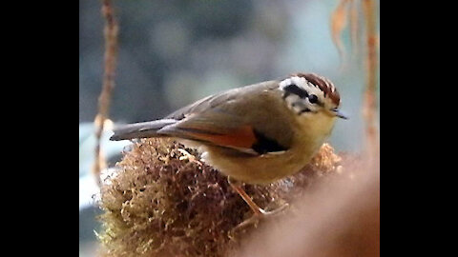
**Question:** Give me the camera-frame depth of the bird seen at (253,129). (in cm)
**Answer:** 49.3 centimetres

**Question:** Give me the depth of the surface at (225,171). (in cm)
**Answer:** 49.5 centimetres

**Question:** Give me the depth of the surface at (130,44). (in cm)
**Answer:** 52.2 centimetres

